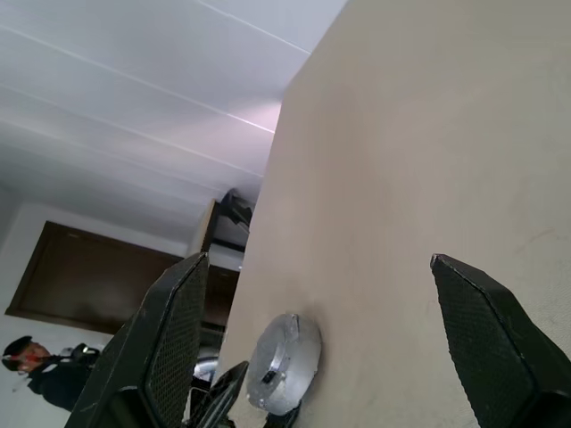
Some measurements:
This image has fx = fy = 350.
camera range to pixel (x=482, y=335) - 7.7 cm
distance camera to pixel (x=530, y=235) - 16.3 cm
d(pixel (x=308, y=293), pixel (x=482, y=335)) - 28.6 cm
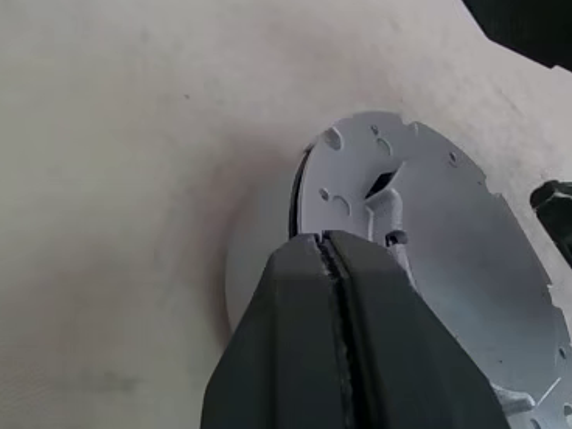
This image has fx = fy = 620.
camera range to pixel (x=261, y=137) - 17.2 cm
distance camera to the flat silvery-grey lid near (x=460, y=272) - 14.4 cm
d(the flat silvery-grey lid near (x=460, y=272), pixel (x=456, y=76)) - 14.8 cm
